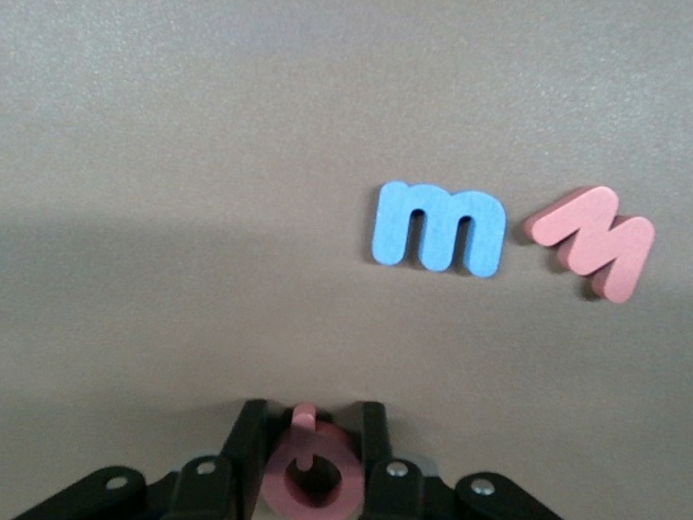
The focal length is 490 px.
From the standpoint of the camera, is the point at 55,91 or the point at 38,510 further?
the point at 55,91

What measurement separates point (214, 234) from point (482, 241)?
7.8 centimetres

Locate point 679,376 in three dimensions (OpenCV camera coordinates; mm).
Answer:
(103, 36, 151)

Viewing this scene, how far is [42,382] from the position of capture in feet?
0.504

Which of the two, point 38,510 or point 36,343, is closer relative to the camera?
point 38,510

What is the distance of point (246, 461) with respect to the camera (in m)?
0.128

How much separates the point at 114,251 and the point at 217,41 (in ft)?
0.226

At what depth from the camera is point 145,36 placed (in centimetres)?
13.8

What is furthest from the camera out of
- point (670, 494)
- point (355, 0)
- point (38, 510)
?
point (670, 494)

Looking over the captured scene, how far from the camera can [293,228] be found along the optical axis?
146 mm

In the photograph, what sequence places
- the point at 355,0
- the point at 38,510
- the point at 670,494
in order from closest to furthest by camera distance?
the point at 38,510
the point at 355,0
the point at 670,494

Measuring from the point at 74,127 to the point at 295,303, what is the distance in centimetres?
8.3

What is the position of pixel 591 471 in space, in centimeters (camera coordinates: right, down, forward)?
(7.8, 6.7, 15.6)

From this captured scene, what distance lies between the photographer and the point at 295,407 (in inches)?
5.99

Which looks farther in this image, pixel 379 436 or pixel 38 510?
pixel 379 436

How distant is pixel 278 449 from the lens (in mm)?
146

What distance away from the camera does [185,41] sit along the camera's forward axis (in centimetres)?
13.8

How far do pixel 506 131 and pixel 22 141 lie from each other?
0.464ft

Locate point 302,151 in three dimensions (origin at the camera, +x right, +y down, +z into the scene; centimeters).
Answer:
(-1.3, -3.1, 14.2)

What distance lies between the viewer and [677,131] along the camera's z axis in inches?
5.52

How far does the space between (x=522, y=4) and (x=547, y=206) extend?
2.23 inches

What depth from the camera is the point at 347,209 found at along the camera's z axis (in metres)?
0.145

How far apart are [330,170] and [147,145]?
0.177 ft
